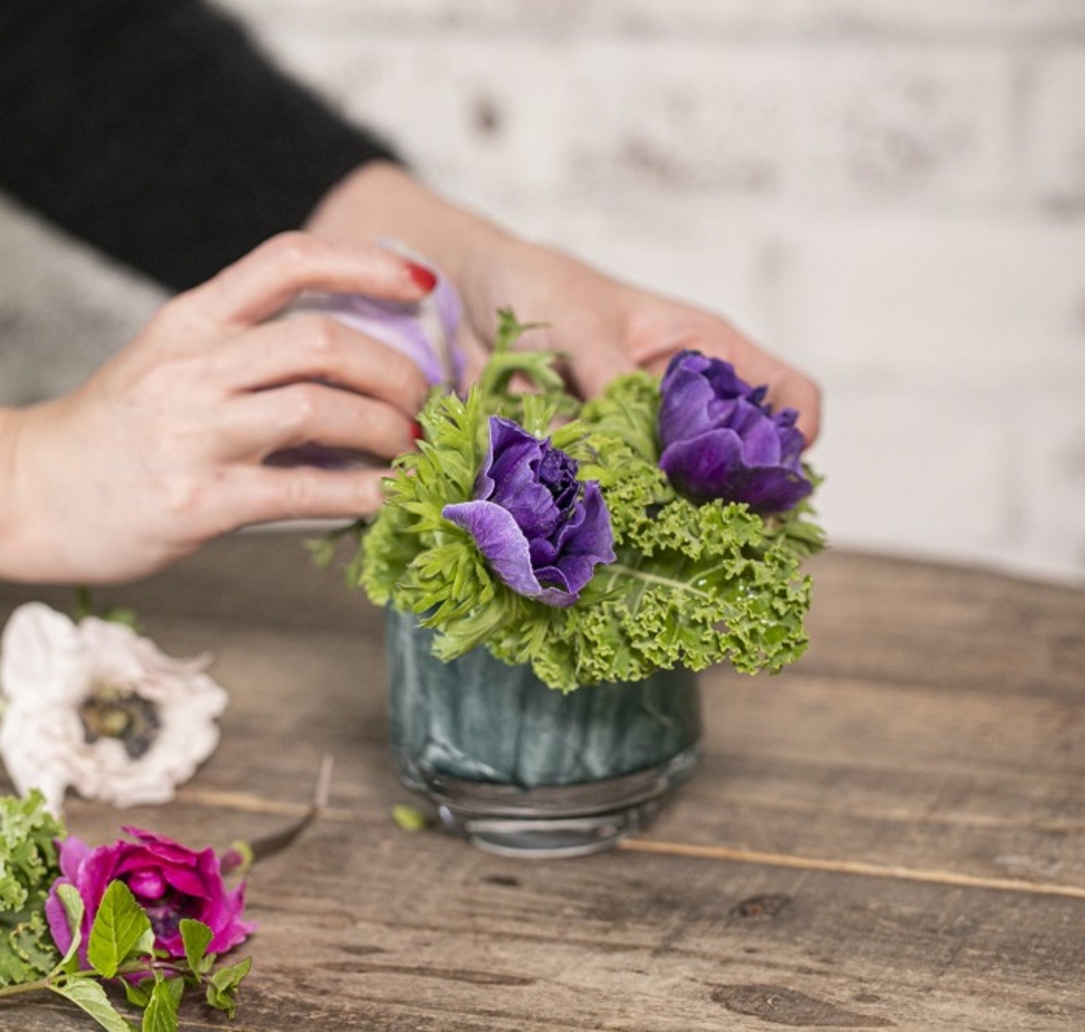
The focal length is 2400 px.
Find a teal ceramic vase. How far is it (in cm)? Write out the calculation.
Position in the image: (535, 747)
Edges: (392, 716), (684, 778)
Apparent size = √((684 - 392)² + (778 - 716)²) = 299 px
Real size ≈ 10.0 cm
Distance = focal length × real size / apparent size = 2400 × 10.0 / 299 = 80.3 cm
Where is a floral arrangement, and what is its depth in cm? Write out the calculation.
Position in the image: (602, 521)
Edges: (327, 549), (820, 530)
Apparent size = √((820 - 327)² + (549 - 530)²) = 493 px
Real size ≈ 15.3 cm
Distance = focal length × real size / apparent size = 2400 × 15.3 / 493 = 74.5 cm
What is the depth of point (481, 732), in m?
0.80
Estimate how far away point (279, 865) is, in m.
0.83
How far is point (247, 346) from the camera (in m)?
0.87
